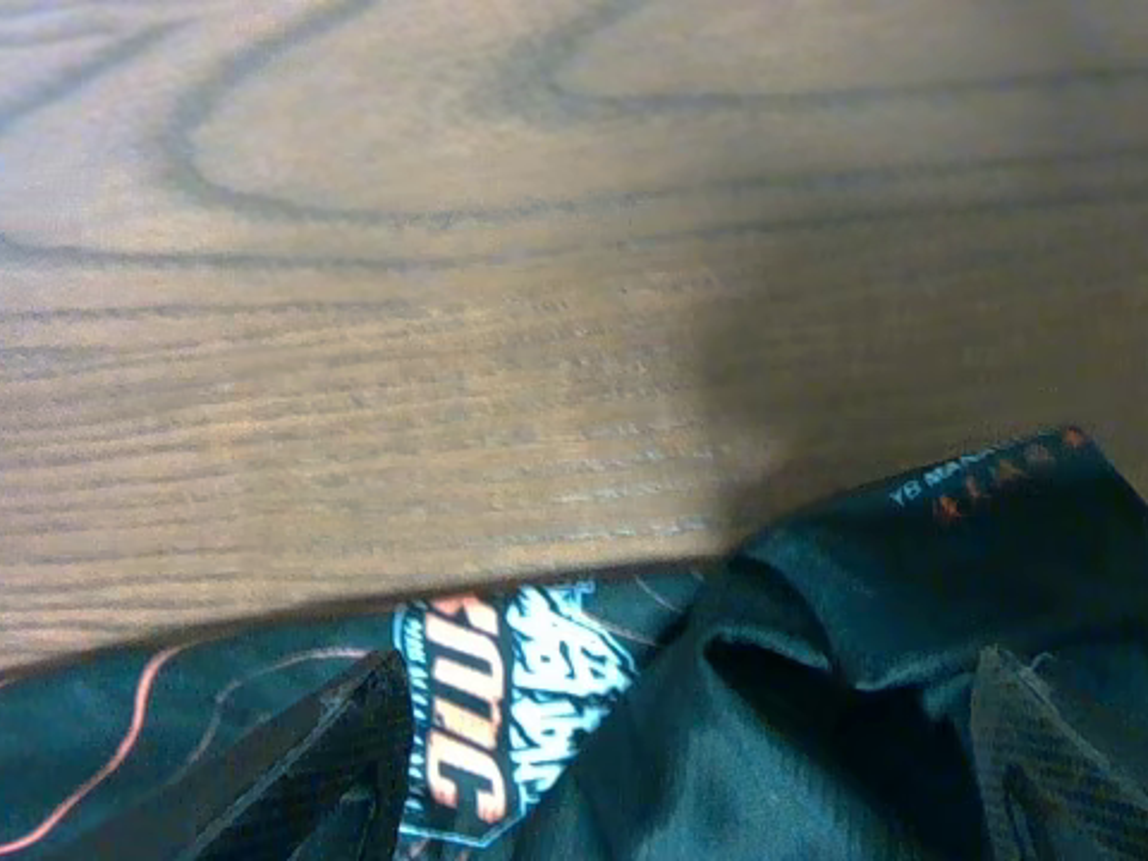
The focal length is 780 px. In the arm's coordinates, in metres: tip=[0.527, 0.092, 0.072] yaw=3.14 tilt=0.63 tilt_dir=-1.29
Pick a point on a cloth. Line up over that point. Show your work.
Cloth: at (728, 694)
Where the gripper would land: (735, 665)
Offset right in the picture ≈ -0.001 m
Offset up in the picture ≈ -0.005 m
Picture right, in the arm's axes = (cos(yaw), sin(yaw)) = (cos(3.14), sin(3.14)) = (-1.000, 0.002)
Picture up, in the arm's axes = (-sin(yaw), cos(yaw)) = (-0.002, -1.000)
Move = offset right × picture right + offset up × picture up = -0.001 × (-1.000, 0.002) + (-0.005) × (-0.002, -1.000) = (0.001, 0.005) m
New position = tip + move = (0.527, 0.092) + (0.001, 0.005) = (0.528, 0.097) m
Length of the move = √(0.001² + 0.005²) = 0.005 m
Lined up to begin with (within 0.02 m)? 0.005 < 0.02, so yes
